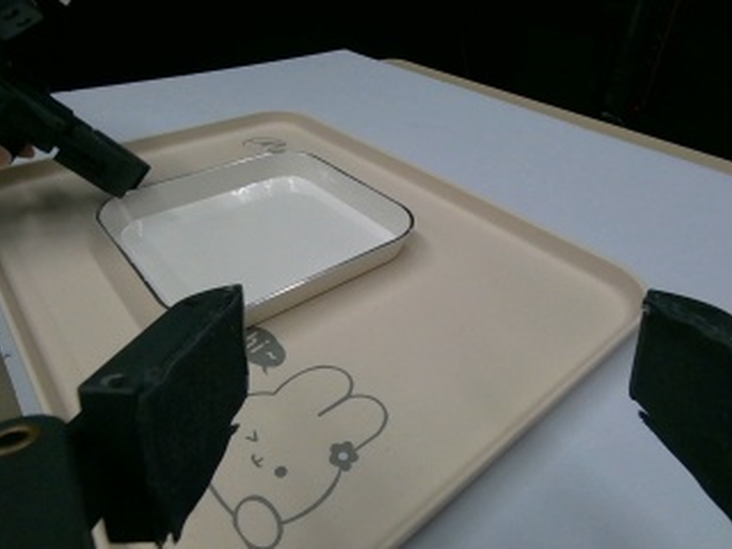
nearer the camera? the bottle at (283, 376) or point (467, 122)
This image doesn't seem to have a bottle in it.
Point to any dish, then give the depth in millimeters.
(250, 229), 323 millimetres
